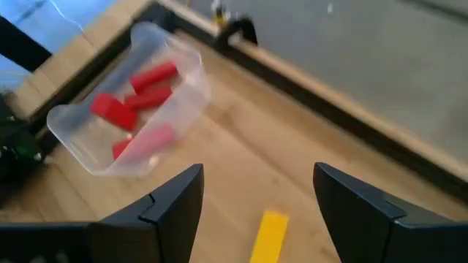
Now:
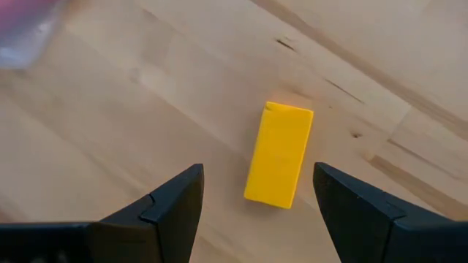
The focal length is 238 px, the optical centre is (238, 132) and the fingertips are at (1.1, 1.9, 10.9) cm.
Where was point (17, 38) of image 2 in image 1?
[141, 161]
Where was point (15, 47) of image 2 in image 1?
[139, 166]
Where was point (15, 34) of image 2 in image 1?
[140, 159]
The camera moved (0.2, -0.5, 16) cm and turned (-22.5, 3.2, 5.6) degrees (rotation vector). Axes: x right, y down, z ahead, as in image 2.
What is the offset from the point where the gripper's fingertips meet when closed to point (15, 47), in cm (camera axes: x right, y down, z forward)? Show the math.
Match in image 1: (139, 166)
Lens distortion: small
With the camera's turn undone = (139, 166) rotated by (22.5, -3.2, -5.6) degrees = (121, 82)
Disparity in x = 121 − 15 = 106 px
Pixels from centre = 121 − 238 = -117 px
Depth = (focal length × move right − pixels from centre × move ahead) ÷ disparity = (238 × 0.2 − (-117) × 16) ÷ 106 = (47.6 − (-1872)) ÷ 106 = 1919.6 ÷ 106 = 18.1 cm
Right of the camera ≈ -17.2 cm
Down from the camera ≈ -6.5 cm
Offset = (right, down, depth) − fingertips = (-17.2, -6.5, 18.1) − (1.1, 1.9, 10.9) = (-18.3, -8.4, 7.2) cm
Between the fingers? no
